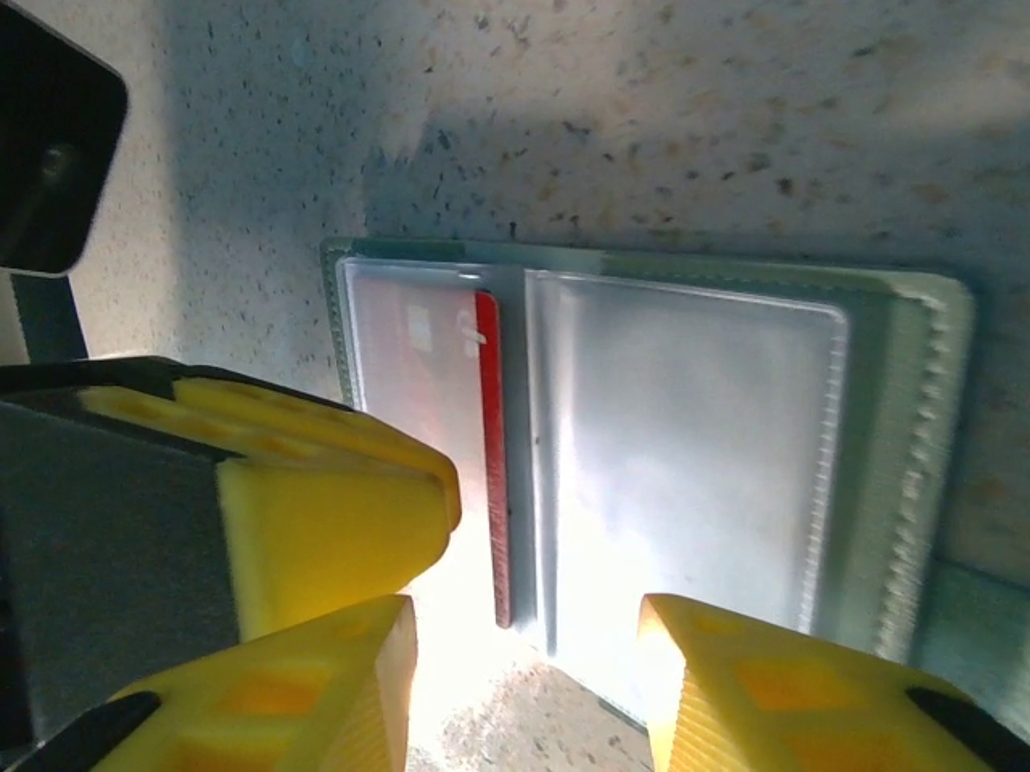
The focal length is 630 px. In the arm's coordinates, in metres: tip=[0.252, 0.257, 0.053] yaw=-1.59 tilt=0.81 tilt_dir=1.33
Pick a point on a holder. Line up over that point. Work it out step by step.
Holder: pixel (692, 435)
Going straight down, the gripper lands at: (668, 535)
Offset right in the image ≈ 0.004 m
Offset up in the image ≈ 0.022 m
Image right, in the arm's axes = (cos(yaw), sin(yaw)) = (cos(-1.59), sin(-1.59)) = (-0.019, -1.000)
Image up, in the arm's axes = (-sin(yaw), cos(yaw)) = (1.000, -0.019)
Move = offset right * image right + offset up * image up = 0.004 * (-0.019, -1.000) + 0.022 * (1.000, -0.019) = (0.022, -0.004) m
Goal = tip + move = (0.252, 0.257) + (0.022, -0.004) = (0.274, 0.253) m
Distance to move = sqrt(0.022^2 + (-0.004)^2) = 0.022 m
Lined up before moving (within 0.02 m)? 0.022 >= 0.02, so no
